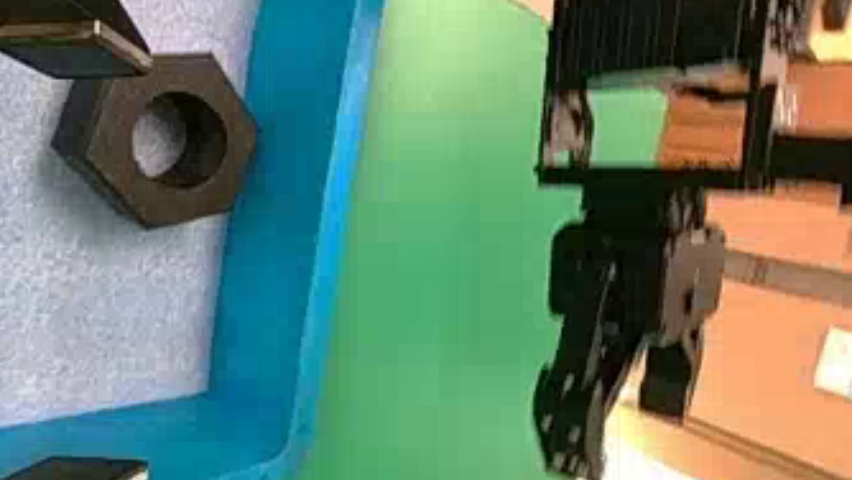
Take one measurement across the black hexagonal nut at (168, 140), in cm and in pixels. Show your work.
Physical size ≈ 9.6 cm
Endpoints: (78, 170), (248, 115)
Size in pixels = sqrt((248 - 78)^2 + (170 - 115)^2) = 179 px
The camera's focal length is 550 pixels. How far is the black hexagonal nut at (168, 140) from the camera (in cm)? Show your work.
Distance from the camera = focal length * physical size / size in pixels = 550 * 9.6 / 179 = 29.5 cm
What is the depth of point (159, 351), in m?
0.357
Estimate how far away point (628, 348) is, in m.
0.248
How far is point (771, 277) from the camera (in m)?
2.076
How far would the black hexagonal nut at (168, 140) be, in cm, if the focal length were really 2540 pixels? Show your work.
Distance from the camera = focal length * physical size / size in pixels = 2540 * 9.6 / 179 = 136.2 cm
